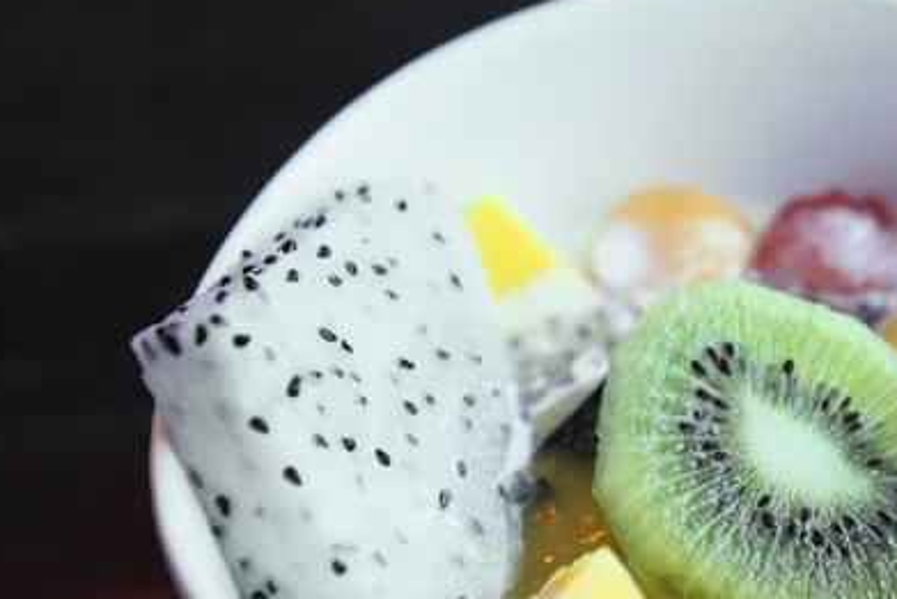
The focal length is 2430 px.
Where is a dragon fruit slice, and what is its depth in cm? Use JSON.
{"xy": [349, 439], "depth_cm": 27.1}
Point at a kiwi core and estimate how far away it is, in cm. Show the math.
Location: (799, 455)
Edge pixels: (737, 414), (868, 506)
Apparent span = sqrt((868 - 737)^2 + (506 - 414)^2) = 160 px
Real span ≈ 1.9 cm
Distance = focal length * real span / apparent span = 2430 * 1.9 / 160 = 28.9 cm
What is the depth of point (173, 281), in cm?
36.7
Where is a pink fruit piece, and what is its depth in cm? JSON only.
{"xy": [843, 253], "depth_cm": 32.2}
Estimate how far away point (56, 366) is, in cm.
35.8
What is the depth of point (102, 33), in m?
0.411
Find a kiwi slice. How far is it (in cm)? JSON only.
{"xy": [783, 464], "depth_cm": 28.6}
